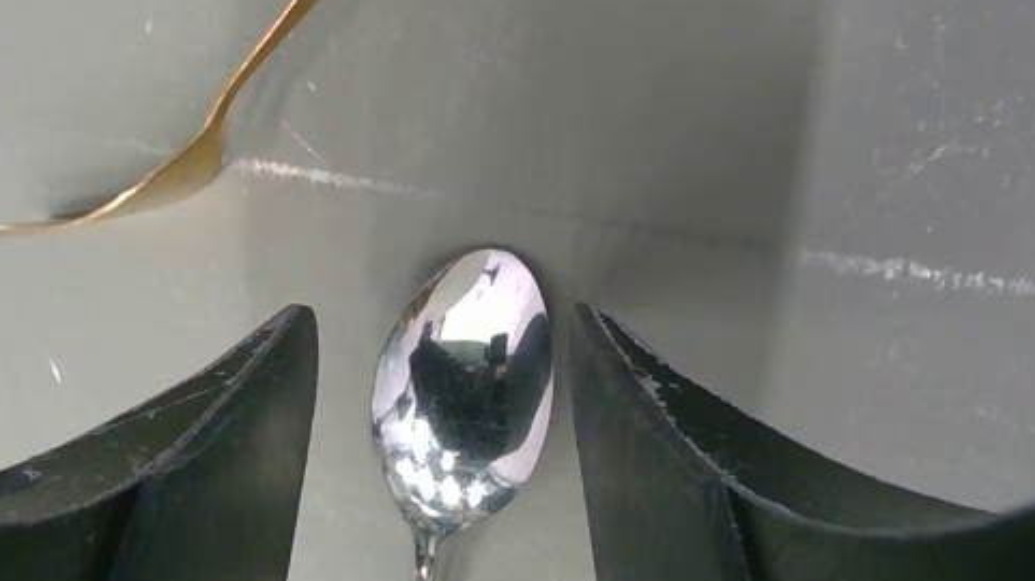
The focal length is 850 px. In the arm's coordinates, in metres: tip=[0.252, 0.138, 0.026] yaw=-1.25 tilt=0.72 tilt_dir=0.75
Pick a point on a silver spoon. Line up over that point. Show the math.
Silver spoon: at (465, 371)
Spot straight below the gripper: (449, 314)
Gap right in the picture ≈ 0.004 m
Gap up in the picture ≈ -0.009 m
Picture right, in the arm's axes = (cos(yaw), sin(yaw)) = (cos(-1.25), sin(-1.25)) = (0.315, -0.949)
Picture up, in the arm's axes = (-sin(yaw), cos(yaw)) = (0.949, 0.315)
Move = gap right * picture right + gap up * picture up = 0.004 * (0.315, -0.949) + (-0.009) * (0.949, 0.315) = (-0.007, -0.007) m
Goal = tip + move = (0.252, 0.138) + (-0.007, -0.007) = (0.245, 0.131) m
Length of the move = sqrt((-0.007)^2 + (-0.007)^2) = 0.010 m
Lined up to begin with (within 0.02 m)? 0.010 < 0.02, so yes
